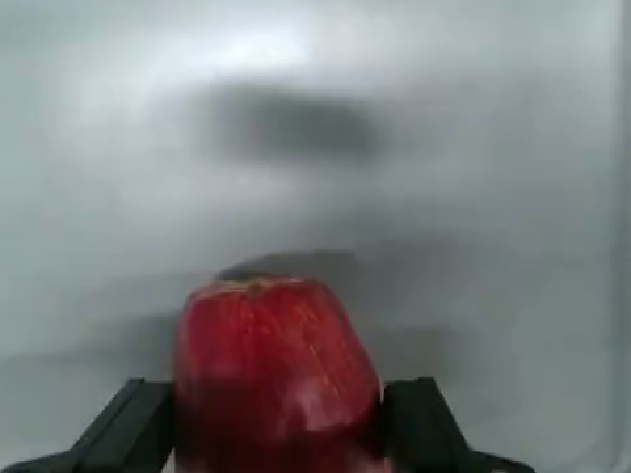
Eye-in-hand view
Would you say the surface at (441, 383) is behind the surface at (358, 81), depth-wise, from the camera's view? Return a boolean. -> True
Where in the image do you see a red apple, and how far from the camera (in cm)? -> (274, 417), 12.1 centimetres
